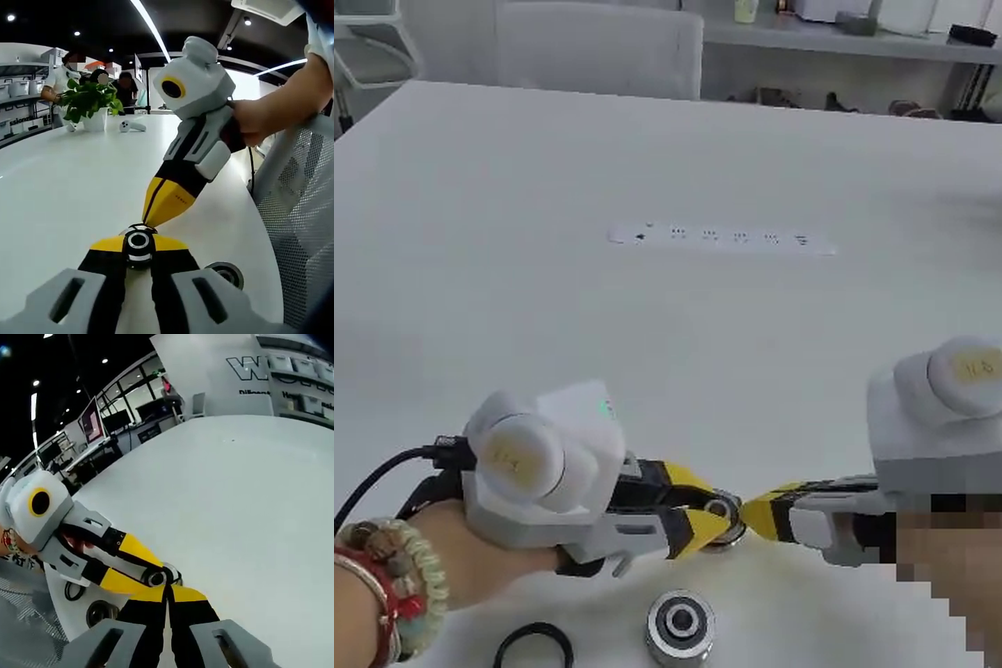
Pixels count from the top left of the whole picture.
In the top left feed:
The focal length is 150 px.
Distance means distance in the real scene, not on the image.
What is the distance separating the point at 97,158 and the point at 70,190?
155 millimetres

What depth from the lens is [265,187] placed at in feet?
0.754

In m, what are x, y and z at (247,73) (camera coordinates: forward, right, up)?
(4.457, 3.487, 3.765)

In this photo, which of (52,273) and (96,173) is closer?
(52,273)

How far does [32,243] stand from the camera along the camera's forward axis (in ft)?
0.308

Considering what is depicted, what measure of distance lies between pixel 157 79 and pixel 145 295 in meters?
0.202

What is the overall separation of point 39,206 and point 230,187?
32.4 centimetres

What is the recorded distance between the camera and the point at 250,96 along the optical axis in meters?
4.643

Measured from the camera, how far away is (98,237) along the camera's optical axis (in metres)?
0.132

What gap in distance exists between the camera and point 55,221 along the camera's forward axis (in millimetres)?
137

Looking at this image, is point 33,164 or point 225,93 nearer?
point 225,93

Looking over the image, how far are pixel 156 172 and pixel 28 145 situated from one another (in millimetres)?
725

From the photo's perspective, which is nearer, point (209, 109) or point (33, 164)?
point (209, 109)

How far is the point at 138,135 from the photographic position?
0.611 meters

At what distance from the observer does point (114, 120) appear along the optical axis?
3.715 feet

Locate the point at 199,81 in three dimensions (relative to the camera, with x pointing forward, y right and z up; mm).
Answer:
(116, 33, 78)

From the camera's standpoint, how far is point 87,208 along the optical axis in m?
0.172
